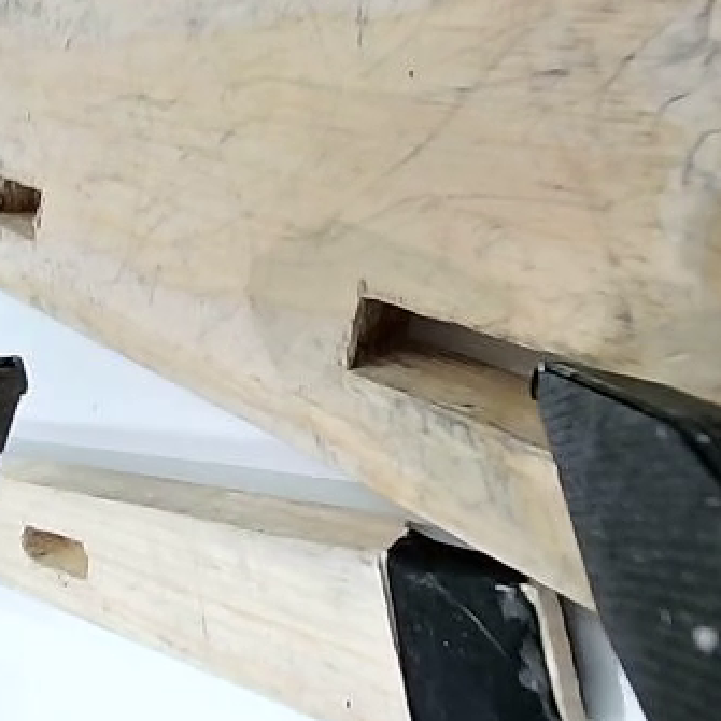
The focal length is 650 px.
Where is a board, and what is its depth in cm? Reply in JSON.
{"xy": [388, 631], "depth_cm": 11.9}
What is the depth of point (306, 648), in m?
0.13
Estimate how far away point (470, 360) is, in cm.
10.9
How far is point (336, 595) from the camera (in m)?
0.12
